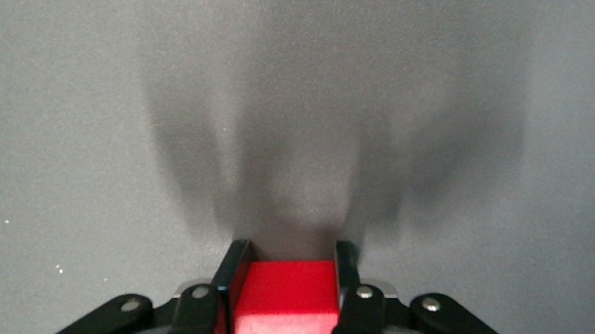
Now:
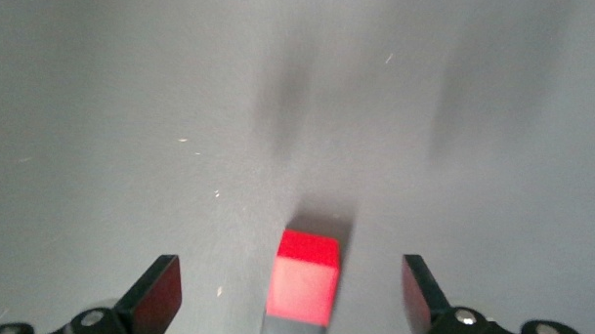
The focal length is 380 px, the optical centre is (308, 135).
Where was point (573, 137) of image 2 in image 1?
[584, 34]
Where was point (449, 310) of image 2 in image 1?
on the gripper
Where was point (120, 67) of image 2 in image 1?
out of view
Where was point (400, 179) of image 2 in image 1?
[323, 177]
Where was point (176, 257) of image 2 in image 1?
on the gripper
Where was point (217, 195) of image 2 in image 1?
[61, 273]
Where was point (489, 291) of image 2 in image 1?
[506, 302]
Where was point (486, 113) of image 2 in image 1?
[430, 35]
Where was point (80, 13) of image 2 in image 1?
out of view
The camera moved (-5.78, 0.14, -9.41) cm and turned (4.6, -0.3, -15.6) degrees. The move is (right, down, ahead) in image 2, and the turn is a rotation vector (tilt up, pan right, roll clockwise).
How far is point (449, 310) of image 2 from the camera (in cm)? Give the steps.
In image 1: it moves with the camera, so can't triangulate
Depth ≈ 10.8 cm
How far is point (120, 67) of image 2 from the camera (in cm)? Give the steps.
In image 1: out of view, so can't triangulate
Depth ≈ 23.9 cm
